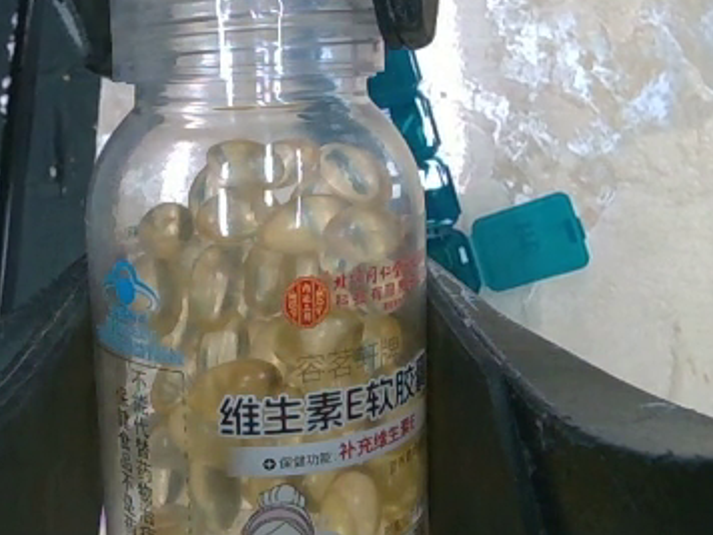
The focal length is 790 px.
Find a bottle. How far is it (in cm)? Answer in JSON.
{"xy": [259, 203], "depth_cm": 10.0}
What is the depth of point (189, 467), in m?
0.100
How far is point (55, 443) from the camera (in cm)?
9.7
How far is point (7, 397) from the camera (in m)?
0.080
